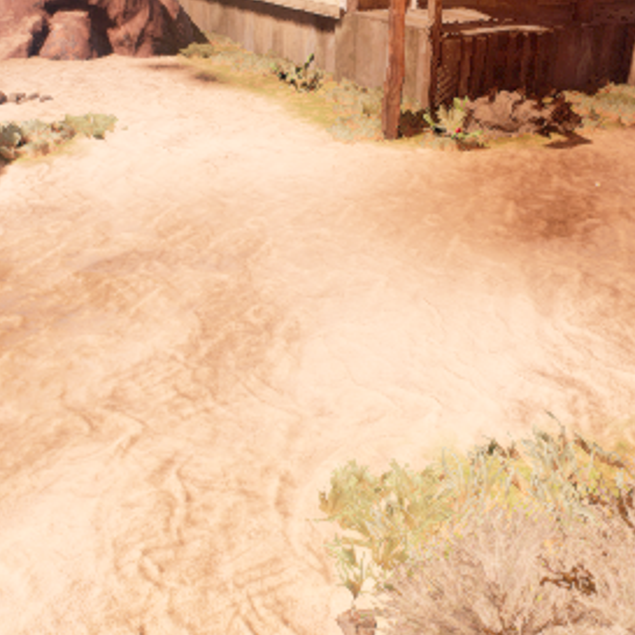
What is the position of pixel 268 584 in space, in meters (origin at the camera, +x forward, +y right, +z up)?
(2.85, -0.15, -0.93)

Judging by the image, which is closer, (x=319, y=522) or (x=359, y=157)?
(x=319, y=522)

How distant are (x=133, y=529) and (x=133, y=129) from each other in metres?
5.67

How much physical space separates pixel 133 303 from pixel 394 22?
428 cm

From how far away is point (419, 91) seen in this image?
29.3 ft

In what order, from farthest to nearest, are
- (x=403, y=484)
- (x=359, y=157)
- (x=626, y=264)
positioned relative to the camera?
1. (x=359, y=157)
2. (x=626, y=264)
3. (x=403, y=484)

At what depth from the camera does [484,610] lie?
247 centimetres

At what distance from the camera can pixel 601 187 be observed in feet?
21.9

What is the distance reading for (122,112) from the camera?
8452 mm

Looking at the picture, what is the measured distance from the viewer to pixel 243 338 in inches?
171

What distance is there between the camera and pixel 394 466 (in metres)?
3.20

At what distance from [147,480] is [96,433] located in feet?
1.39

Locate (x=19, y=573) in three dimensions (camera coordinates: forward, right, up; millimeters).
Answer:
(2928, -1014, -866)

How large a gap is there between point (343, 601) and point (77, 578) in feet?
3.10

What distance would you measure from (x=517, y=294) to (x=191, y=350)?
2070 mm

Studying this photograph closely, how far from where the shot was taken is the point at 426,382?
3.96 meters

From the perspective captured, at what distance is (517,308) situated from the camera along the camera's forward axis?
4612mm

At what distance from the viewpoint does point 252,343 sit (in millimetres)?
4279

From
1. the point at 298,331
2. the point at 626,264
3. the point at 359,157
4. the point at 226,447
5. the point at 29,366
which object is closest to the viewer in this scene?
the point at 226,447

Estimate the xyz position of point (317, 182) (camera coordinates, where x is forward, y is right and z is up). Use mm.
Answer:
(6616, 19, 1225)

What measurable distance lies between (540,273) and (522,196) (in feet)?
5.10

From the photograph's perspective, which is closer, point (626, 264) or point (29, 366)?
point (29, 366)
